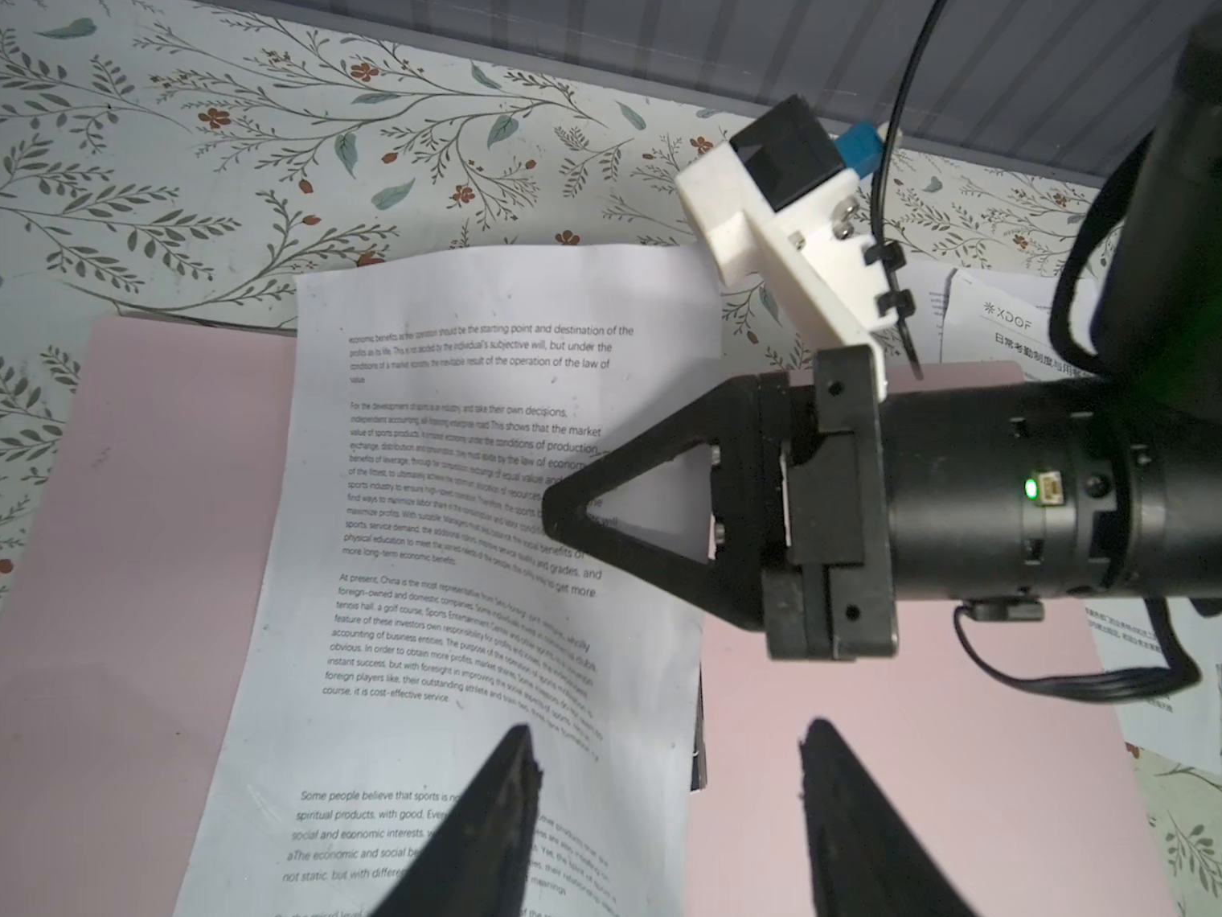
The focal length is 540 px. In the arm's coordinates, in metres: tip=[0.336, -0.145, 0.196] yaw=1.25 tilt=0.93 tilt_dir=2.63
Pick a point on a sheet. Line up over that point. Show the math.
Sheet: pixel (482, 364)
Going straight down, the gripper lands at: (566, 734)
Offset right in the picture ~ -0.048 m
Offset up in the picture ~ 0.117 m
Picture right, in the arm's axes = (cos(yaw), sin(yaw)) = (cos(1.25), sin(1.25)) = (0.315, 0.949)
Picture up, in the arm's axes = (-sin(yaw), cos(yaw)) = (-0.949, 0.315)
Move = offset right * picture right + offset up * picture up = -0.048 * (0.315, 0.949) + 0.117 * (-0.949, 0.315) = (-0.126, -0.009) m
New position = tip + move = (0.336, -0.145) + (-0.126, -0.009) = (0.210, -0.154) m
Length of the move = sqrt((-0.126)**2 + (-0.009)**2) = 0.126 m
Lined up already (within 0.02 m)? 0.126 >= 0.02, so no
